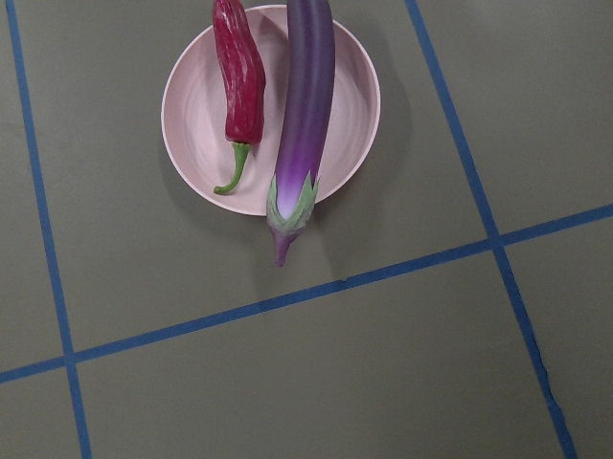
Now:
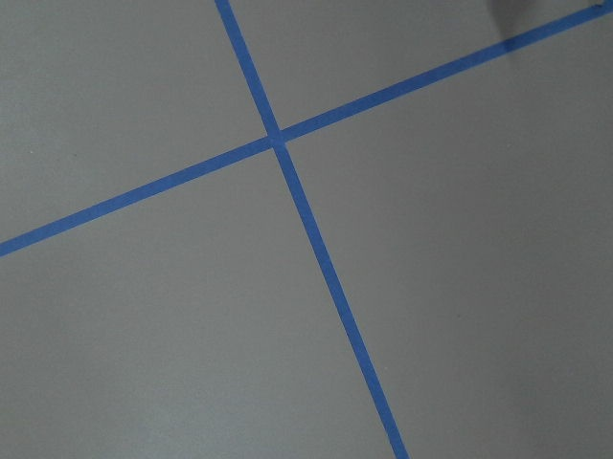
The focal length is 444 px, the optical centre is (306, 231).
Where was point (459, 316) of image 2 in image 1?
out of view
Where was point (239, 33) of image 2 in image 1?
[58, 272]
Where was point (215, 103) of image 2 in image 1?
[31, 324]
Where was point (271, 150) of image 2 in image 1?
[64, 368]
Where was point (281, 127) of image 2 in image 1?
[74, 350]
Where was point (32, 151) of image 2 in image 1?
out of view
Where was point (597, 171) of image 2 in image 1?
[331, 430]
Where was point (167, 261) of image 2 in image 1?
out of view
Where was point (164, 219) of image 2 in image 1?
out of view
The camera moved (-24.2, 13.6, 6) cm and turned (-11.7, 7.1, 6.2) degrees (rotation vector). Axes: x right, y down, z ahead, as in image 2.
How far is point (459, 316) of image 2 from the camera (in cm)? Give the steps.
Match in image 1: out of view, so can't triangulate
Estimated depth ≈ 35.9 cm
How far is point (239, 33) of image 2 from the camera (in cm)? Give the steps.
Match in image 1: (58, 272)
Lens distortion: small
Without the rotation = (58, 272) rotated by (11.7, -7.1, -6.2) degrees = (-17, 213)
Shift in x = -17 - 239 = -256 px
Pixels from centre = -17 - 306 = -323 px
Depth = (focal length × move right - pixels from centre × move ahead) / shift = (444 × (-24.2) - (-323) × 6) / (-256) = (-10744.8 - (-1938)) / (-256) = -8806.8 / (-256) = 34.4 cm
